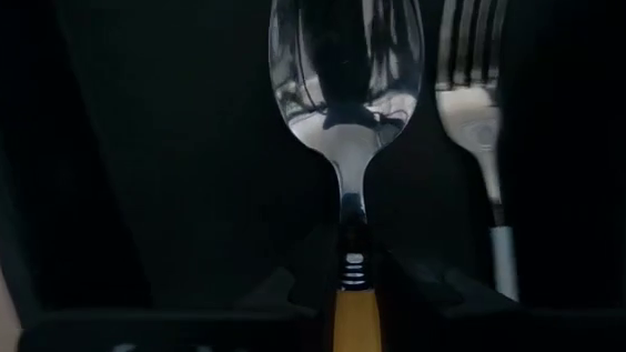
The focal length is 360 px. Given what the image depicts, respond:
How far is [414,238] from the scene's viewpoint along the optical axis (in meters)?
0.13

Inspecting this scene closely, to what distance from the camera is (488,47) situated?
11.4 cm

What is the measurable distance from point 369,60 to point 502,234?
76 mm

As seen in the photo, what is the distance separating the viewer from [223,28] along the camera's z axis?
0.11 meters

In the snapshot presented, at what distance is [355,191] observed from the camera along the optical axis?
0.360ft

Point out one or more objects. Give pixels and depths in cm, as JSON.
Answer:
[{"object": "orange handle", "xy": [351, 299], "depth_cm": 10.1}, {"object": "spoon", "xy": [344, 73], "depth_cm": 10.4}, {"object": "fork", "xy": [472, 79], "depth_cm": 11.6}]

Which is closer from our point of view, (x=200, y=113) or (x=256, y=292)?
(x=256, y=292)

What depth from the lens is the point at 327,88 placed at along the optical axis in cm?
10.5

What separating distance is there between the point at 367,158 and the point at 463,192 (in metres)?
0.04

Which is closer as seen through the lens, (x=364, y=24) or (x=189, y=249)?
(x=364, y=24)

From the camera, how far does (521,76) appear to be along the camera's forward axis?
116mm

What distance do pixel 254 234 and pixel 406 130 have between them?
6.2cm

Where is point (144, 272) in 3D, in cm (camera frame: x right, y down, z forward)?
(-5.5, 3.2, 12.0)

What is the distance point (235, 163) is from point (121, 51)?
0.159 ft

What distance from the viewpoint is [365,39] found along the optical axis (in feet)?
0.33

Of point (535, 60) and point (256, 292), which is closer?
point (256, 292)

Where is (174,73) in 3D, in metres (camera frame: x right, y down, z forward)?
(-0.043, -0.032, 0.114)

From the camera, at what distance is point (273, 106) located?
11.7 centimetres
